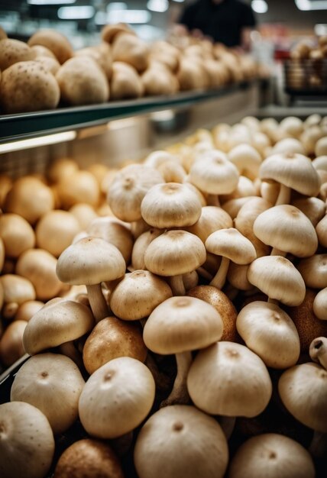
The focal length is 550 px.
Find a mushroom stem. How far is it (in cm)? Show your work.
Pixel: (179, 381)
Edges: (174, 404), (186, 352)
Apparent span = √((186 − 174)² + (404 − 352)²) = 53 px
Actual span ≈ 3.6 cm
Depth = focal length × actual span / apparent span = 550 × 3.6 / 53 = 37.4 cm
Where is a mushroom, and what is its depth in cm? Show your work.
Pixel: (182, 335)
Edges: (168, 404), (189, 297)
Apparent span = √((189 − 168)² + (404 − 297)²) = 109 px
Actual span ≈ 6.8 cm
Depth = focal length × actual span / apparent span = 550 × 6.8 / 109 = 34.3 cm
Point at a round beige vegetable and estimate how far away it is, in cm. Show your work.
Pixel: (116, 398)
Edges: (89, 433), (143, 364)
Apparent span = √((143 − 89)² + (433 − 364)²) = 88 px
Actual span ≈ 5.3 cm
Depth = focal length × actual span / apparent span = 550 × 5.3 / 88 = 33.1 cm
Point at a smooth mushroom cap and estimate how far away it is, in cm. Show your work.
Pixel: (229, 381)
Edges: (190, 367), (270, 395)
Apparent span = √((270 − 190)² + (395 − 367)²) = 85 px
Actual span ≈ 5.1 cm
Depth = focal length × actual span / apparent span = 550 × 5.1 / 85 = 33.0 cm
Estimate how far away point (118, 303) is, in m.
0.39
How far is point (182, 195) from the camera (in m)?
0.41
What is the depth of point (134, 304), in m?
0.39
